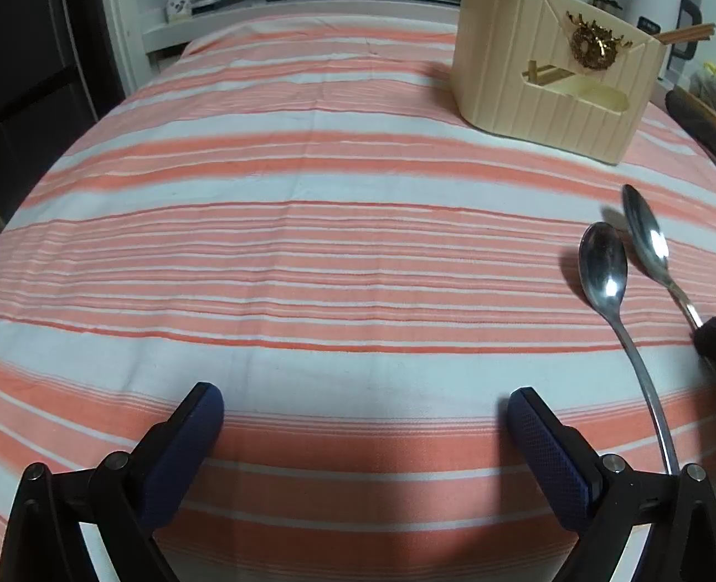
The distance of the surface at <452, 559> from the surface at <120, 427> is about 5.0 inches.
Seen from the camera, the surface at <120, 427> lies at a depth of 3.9 inches.
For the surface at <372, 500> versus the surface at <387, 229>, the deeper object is the surface at <387, 229>.
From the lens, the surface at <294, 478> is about 3.8 inches away.
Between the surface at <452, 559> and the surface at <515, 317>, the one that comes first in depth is the surface at <452, 559>.
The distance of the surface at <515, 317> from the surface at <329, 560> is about 4.5 inches.
